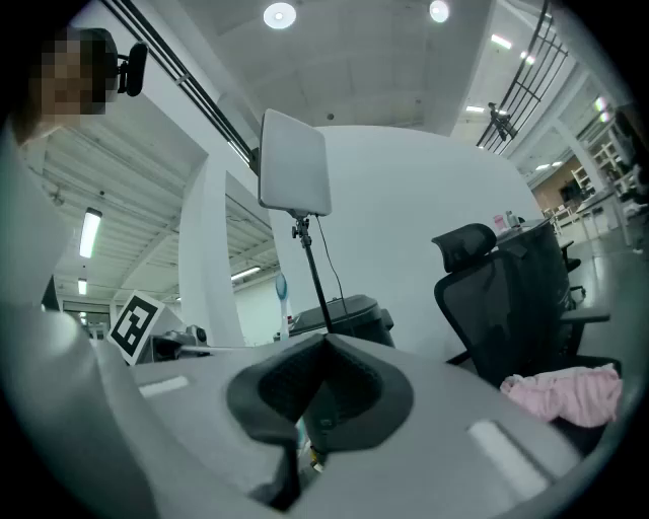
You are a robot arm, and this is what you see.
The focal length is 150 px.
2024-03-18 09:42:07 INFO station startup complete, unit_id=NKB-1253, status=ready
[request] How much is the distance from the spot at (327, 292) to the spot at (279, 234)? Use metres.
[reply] 0.8
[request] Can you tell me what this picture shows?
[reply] A fisheye view of a bright, white-walled workspace with a black gripper over a pale table, a panel on a stand, a black mesh office chair and a person with a blurred face at the left.
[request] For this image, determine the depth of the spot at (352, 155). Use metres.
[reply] 1.7
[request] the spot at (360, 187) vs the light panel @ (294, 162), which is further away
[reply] spot at (360, 187)
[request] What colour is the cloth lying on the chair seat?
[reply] Pink
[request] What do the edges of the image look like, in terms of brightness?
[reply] Dark, with black corners
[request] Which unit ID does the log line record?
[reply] NKB-1253
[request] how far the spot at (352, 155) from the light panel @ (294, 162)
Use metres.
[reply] 1.6
